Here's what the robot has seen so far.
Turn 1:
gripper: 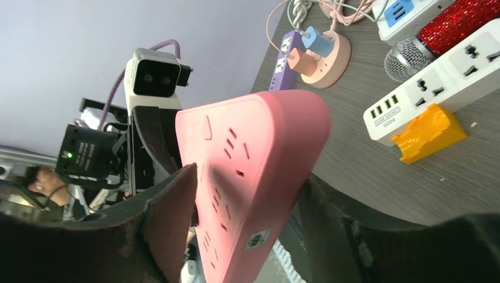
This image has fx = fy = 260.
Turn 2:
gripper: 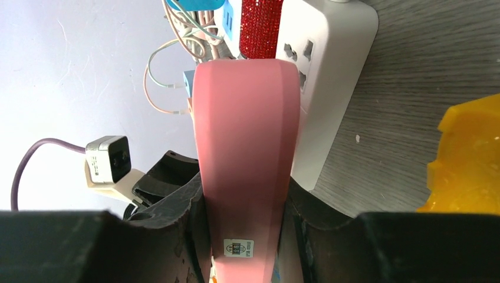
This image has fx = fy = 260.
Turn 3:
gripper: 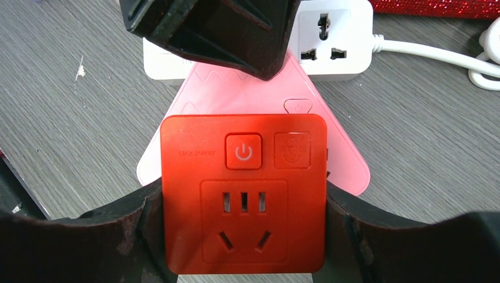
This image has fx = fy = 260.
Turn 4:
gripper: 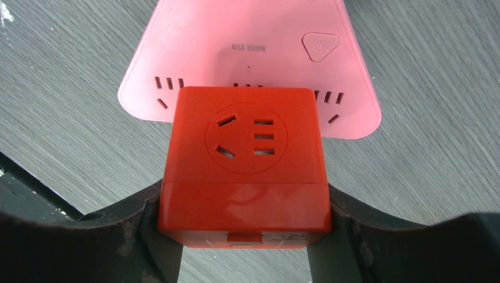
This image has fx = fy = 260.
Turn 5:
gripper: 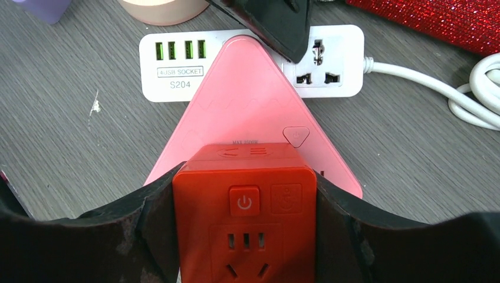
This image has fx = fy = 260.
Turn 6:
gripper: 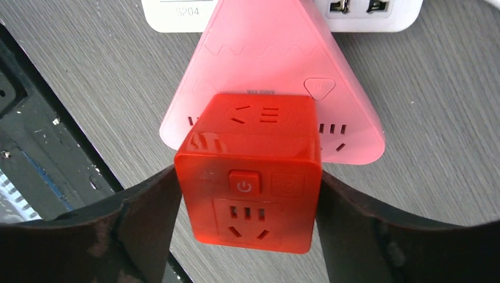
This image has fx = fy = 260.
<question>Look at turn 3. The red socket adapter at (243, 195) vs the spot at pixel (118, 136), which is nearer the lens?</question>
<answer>The closer one is the red socket adapter at (243, 195).</answer>
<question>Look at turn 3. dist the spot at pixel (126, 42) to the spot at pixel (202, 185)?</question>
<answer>Roughly 196 millimetres in a straight line.</answer>
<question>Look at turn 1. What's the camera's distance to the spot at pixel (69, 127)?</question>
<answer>It's about 270 millimetres away.</answer>
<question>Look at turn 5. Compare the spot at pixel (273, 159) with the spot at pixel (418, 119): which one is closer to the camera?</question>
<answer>The spot at pixel (273, 159) sits closer.</answer>
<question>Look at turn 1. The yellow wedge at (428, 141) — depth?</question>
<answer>It's about 264 millimetres away.</answer>
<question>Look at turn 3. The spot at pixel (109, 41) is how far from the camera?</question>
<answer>230 millimetres.</answer>
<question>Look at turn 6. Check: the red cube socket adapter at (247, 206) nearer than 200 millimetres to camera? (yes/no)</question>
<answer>Yes.</answer>
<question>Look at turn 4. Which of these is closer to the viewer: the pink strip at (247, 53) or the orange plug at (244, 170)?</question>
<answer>The orange plug is nearer the lens.</answer>
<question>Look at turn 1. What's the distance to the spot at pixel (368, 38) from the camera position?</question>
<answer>408 millimetres.</answer>
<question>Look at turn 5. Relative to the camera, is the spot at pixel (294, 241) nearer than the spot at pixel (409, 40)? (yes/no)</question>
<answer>Yes.</answer>
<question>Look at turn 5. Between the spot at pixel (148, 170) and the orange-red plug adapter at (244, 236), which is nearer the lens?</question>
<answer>The orange-red plug adapter at (244, 236) is nearer.</answer>
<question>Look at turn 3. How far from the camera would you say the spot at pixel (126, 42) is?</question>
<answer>Maybe 227 millimetres.</answer>
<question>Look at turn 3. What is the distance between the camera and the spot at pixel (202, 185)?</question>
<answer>92 millimetres, roughly.</answer>
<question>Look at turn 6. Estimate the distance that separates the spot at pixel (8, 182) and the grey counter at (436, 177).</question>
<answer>Around 403 millimetres.</answer>
